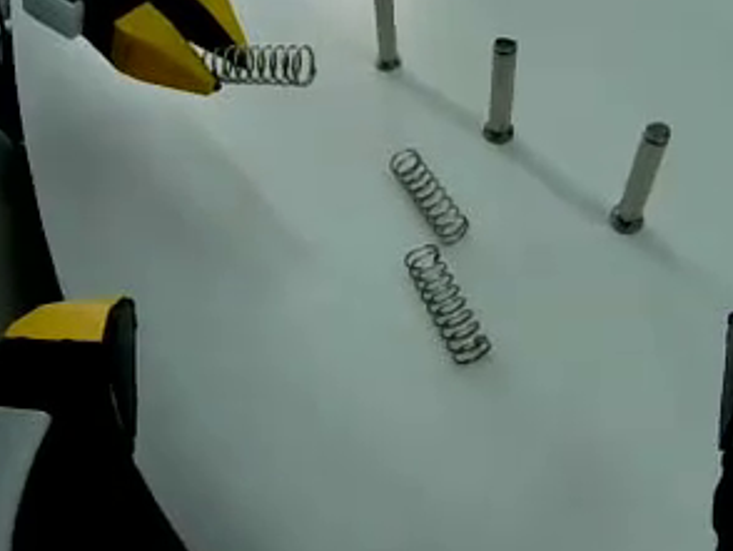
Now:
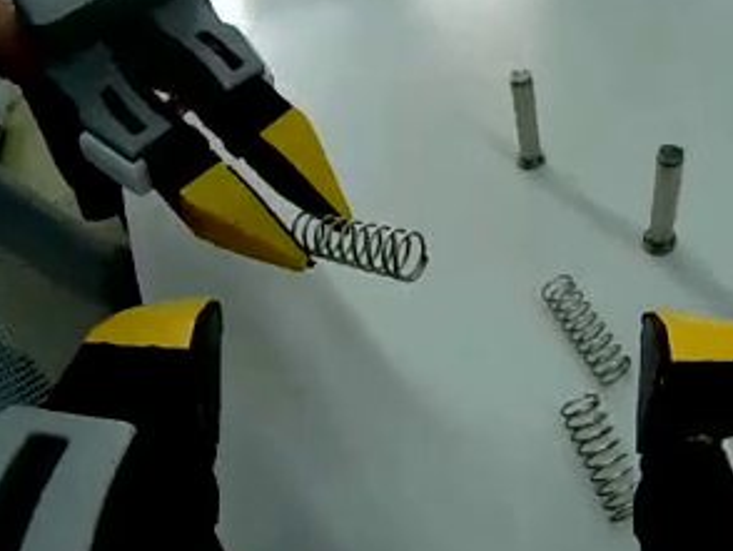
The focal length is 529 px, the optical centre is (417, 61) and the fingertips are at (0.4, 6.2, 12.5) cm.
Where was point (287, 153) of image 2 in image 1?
out of view
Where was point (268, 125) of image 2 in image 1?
out of view
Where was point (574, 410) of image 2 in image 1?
[416, 257]
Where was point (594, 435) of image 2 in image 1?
[434, 280]
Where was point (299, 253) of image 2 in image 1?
[209, 77]
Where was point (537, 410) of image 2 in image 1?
[384, 257]
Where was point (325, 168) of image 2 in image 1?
[230, 13]
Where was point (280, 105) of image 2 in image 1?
out of view
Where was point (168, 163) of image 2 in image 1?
[103, 1]
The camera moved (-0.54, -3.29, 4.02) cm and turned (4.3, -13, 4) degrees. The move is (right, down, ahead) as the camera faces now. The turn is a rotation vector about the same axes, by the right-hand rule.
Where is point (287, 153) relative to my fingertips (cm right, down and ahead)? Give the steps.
Match in image 1: out of view, so can't triangulate
Depth ≈ 18.3 cm
Right of the camera ≈ -4.6 cm
Down from the camera ≈ 3.3 cm
Offset = (right, down, depth) − fingertips = (-4.6, 3.3, 18.3) − (0.4, 6.2, 12.5) = (-5.0, -2.9, 5.8) cm
If I closed now, would that point be between the fingertips? no
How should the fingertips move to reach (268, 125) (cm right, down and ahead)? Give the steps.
Match in image 1: out of view, so can't triangulate
Depth ≈ 18.7 cm
Right of the camera ≈ -5.5 cm
Down from the camera ≈ 2.3 cm
Offset = (right, down, depth) − fingertips = (-5.5, 2.3, 18.7) − (0.4, 6.2, 12.5) = (-5.9, -3.9, 6.2) cm
If I closed now, would that point be between the fingertips? no
